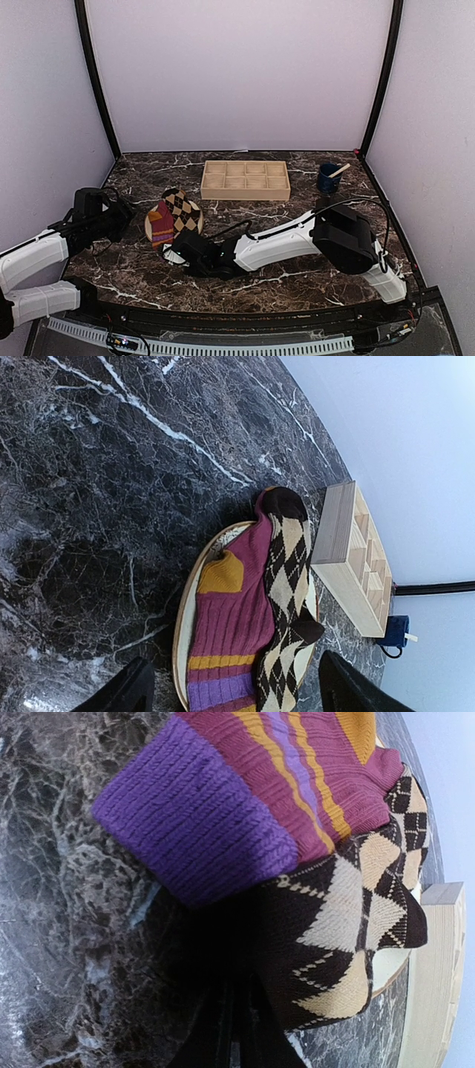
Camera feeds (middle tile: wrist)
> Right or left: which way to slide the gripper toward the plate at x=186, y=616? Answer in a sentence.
In this image, the plate at x=186, y=616 sits on the gripper's left.
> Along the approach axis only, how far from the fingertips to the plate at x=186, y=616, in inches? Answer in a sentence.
In the pointing direction, the distance still to close between the jaws and the plate at x=186, y=616 is 2.7 in.
